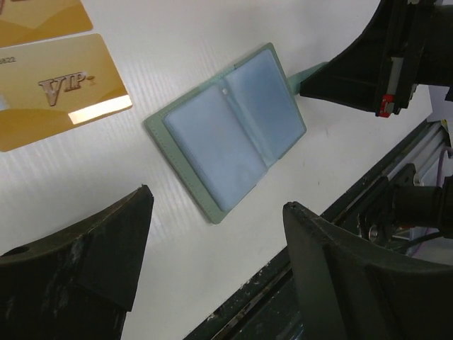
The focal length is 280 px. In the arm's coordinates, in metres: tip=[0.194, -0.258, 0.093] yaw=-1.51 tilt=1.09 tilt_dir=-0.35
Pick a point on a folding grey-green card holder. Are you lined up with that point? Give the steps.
Folding grey-green card holder: pixel (227, 130)
Spot straight below the gripper: (157, 204)
Offset right in the image ≈ 0.059 m
Offset up in the image ≈ 0.063 m
Image right, in the arm's axes = (cos(yaw), sin(yaw)) = (cos(-1.51), sin(-1.51)) = (0.061, -0.998)
Image up, in the arm's axes = (-sin(yaw), cos(yaw)) = (0.998, 0.061)
Move = offset right * image right + offset up * image up = 0.059 * (0.061, -0.998) + 0.063 * (0.998, 0.061) = (0.066, -0.055) m
Goal = tip + move = (0.194, -0.258) + (0.066, -0.055) = (0.260, -0.313) m
Length of the move = sqrt(0.066^2 + (-0.055)^2) = 0.086 m
Lined up (within 0.02 m)? 0.086 >= 0.02, so no
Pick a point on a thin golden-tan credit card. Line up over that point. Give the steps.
Thin golden-tan credit card: pixel (60, 85)
Spot straight below the gripper: (157, 204)
Offset right in the image ≈ -0.067 m
Offset up in the image ≈ 0.077 m
Image right, in the arm's axes = (cos(yaw), sin(yaw)) = (cos(-1.51), sin(-1.51)) = (0.061, -0.998)
Image up, in the arm's axes = (-sin(yaw), cos(yaw)) = (0.998, 0.061)
Move = offset right * image right + offset up * image up = -0.067 * (0.061, -0.998) + 0.077 * (0.998, 0.061) = (0.073, 0.072) m
Goal = tip + move = (0.194, -0.258) + (0.073, 0.072) = (0.267, -0.186) m
Length of the move = sqrt(0.073^2 + 0.072^2) = 0.103 m
Lined up before moving (within 0.02 m)? 0.103 >= 0.02, so no
